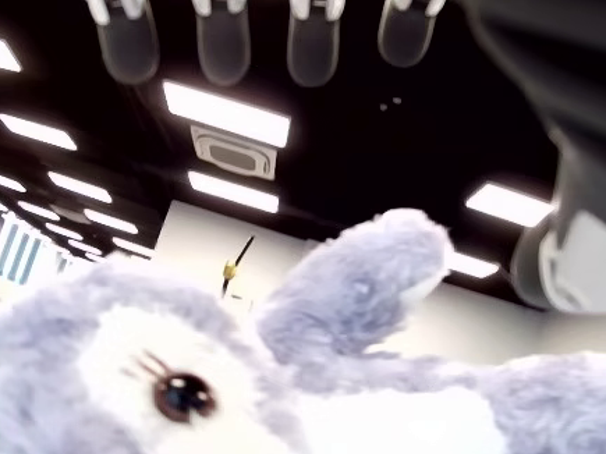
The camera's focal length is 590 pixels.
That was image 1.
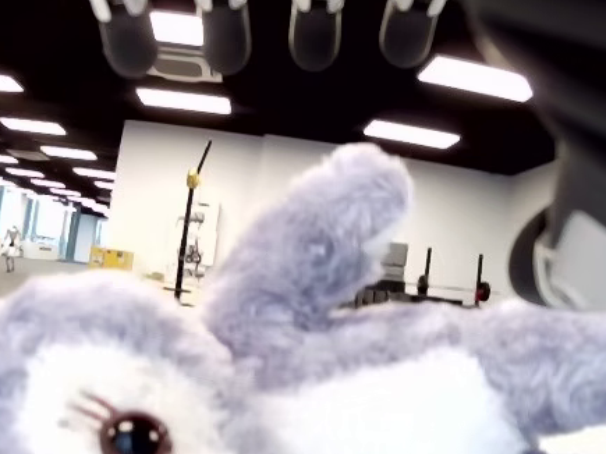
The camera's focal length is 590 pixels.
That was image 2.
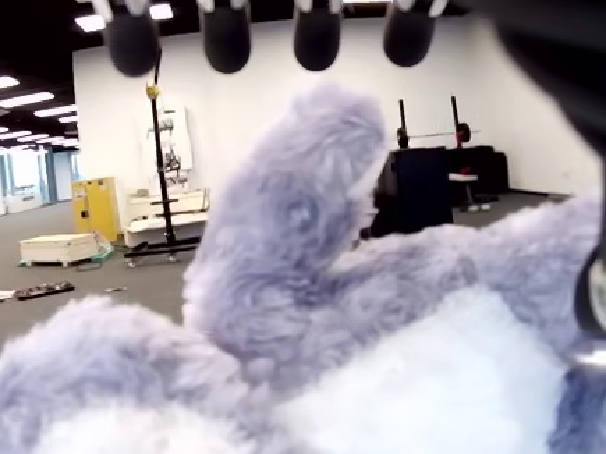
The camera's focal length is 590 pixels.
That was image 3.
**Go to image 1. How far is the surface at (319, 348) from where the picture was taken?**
About 0.186 meters.

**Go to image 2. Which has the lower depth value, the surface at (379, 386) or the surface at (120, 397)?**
The surface at (120, 397) is in front.

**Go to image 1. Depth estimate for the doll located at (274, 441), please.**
That's 0.136 meters.

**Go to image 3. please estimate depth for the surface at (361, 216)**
Depth: 0.172 meters.

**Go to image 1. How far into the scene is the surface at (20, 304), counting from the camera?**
The depth is 0.140 meters.

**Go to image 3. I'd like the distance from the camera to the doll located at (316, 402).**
About 0.133 meters from the camera.

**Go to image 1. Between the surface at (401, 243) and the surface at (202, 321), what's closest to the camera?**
The surface at (202, 321), by the look of it.

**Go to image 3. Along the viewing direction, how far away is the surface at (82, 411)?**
0.113 meters from the camera.

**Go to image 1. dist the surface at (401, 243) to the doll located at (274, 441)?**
Around 0.097 meters.

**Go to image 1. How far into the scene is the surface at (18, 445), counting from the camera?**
Estimated at 0.109 meters.

